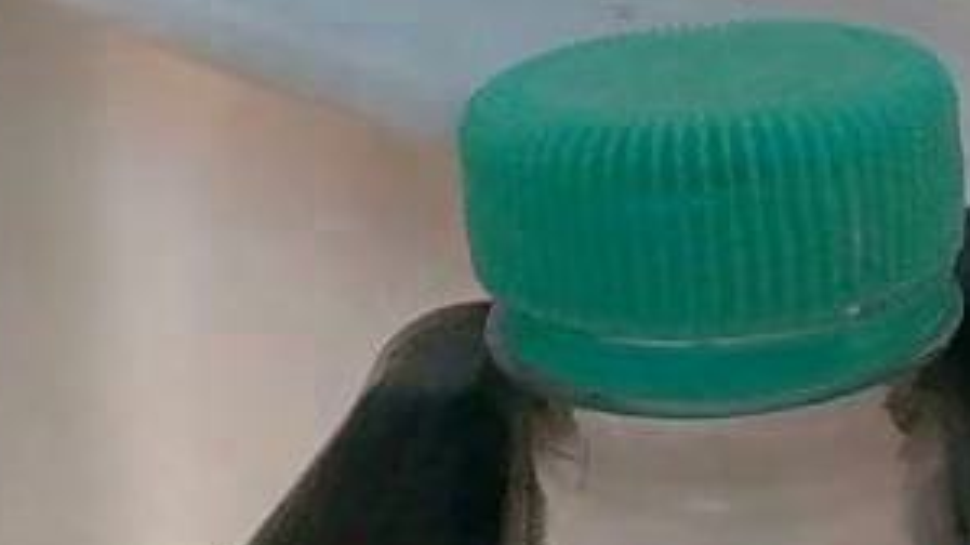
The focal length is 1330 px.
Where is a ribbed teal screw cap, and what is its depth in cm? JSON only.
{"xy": [715, 215], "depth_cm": 6.9}
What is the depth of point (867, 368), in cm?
7.5
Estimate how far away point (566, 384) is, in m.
0.077
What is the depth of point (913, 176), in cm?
7.4
